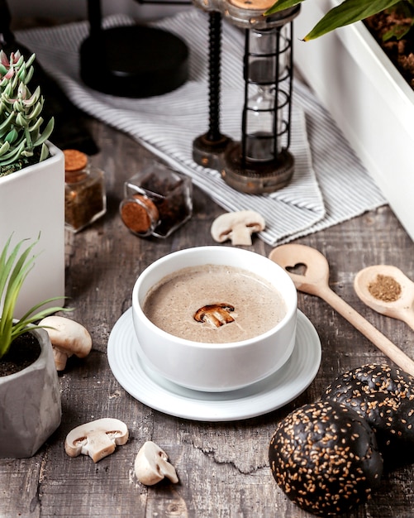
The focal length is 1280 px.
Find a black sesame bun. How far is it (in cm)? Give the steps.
Position in the image: (325, 458)
Edges: (290, 414), (360, 502)
Apparent size = sqrt((360 - 290)^2 + (502 - 414)^2) = 112 px
True size ≈ 7.6 cm
Distance = focal length * true size / apparent size = 1280 * 7.6 / 112 = 86.9 cm
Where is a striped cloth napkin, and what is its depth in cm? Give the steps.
Position in the image: (187, 119)
Edges: (18, 32), (378, 206)
Apparent size = sqrt((378 - 18)^2 + (206 - 32)^2) = 400 px
True size ≈ 39.2 cm
Distance = focal length * true size / apparent size = 1280 * 39.2 / 400 = 125.4 cm
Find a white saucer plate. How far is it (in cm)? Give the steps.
Position in the image: (213, 400)
Edges: (116, 377), (311, 381)
Apparent size = sqrt((311 - 116)^2 + (381 - 377)^2) = 195 px
True size ≈ 14.4 cm
Distance = focal length * true size / apparent size = 1280 * 14.4 / 195 = 94.5 cm
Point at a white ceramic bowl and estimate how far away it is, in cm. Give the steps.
Position in the image: (215, 355)
Edges: (134, 327), (294, 328)
Apparent size = sqrt((294 - 134)^2 + (328 - 327)^2) = 160 px
True size ≈ 11.5 cm
Distance = focal length * true size / apparent size = 1280 * 11.5 / 160 = 92.0 cm
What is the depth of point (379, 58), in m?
1.092
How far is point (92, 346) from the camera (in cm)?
100.8
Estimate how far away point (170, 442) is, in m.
0.930
